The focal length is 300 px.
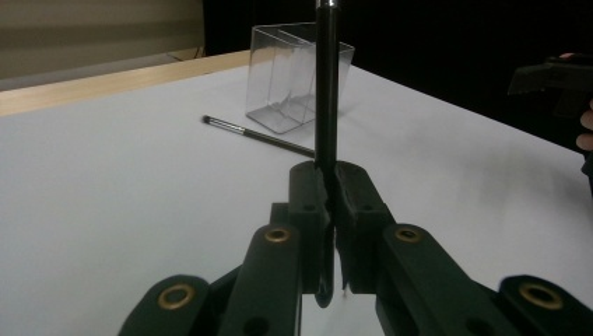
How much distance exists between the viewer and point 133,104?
335 millimetres

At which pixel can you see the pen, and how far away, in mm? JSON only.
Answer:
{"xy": [325, 90], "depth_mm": 81}

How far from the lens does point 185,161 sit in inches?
10.80

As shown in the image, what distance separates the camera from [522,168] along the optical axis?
0.39m

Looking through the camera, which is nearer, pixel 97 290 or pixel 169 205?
pixel 97 290

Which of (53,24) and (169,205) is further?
(53,24)

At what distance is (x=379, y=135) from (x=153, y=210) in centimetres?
27.9

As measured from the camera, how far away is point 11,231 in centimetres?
18.9

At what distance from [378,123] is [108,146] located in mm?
318

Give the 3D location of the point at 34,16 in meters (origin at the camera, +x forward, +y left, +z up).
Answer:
(1.094, 0.952, 0.552)

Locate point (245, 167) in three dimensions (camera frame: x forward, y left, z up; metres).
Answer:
(0.285, 0.048, 0.001)

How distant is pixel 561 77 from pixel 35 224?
17.39 inches

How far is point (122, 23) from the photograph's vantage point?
1333mm

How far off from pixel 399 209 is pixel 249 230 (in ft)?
0.46

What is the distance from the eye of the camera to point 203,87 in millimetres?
401

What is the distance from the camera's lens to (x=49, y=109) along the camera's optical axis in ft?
0.97

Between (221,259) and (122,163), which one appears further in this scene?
(122,163)

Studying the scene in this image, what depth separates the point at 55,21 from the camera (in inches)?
45.22
